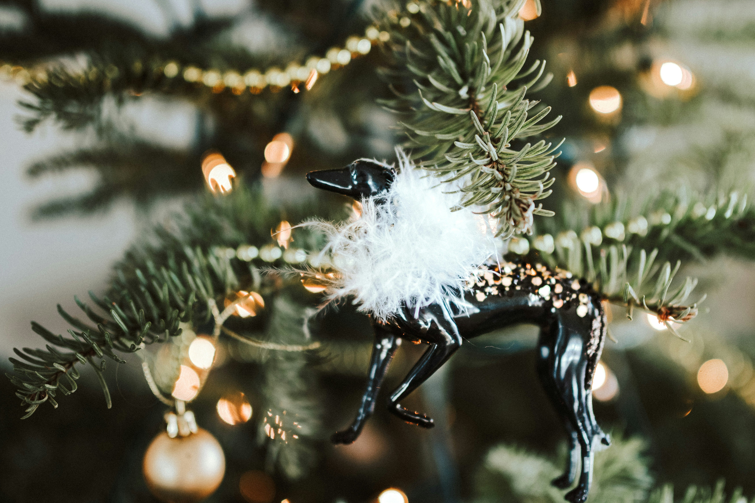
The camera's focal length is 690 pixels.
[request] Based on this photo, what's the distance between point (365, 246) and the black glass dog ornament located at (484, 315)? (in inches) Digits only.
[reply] 1.6
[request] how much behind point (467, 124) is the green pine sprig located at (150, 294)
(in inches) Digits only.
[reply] 1.2
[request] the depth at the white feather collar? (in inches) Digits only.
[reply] 7.8
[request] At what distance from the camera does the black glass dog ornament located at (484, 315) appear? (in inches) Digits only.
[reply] 8.4
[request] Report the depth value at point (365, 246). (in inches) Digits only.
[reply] 8.0
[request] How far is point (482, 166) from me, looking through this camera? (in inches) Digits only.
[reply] 7.2
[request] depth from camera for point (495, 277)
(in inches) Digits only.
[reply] 8.3
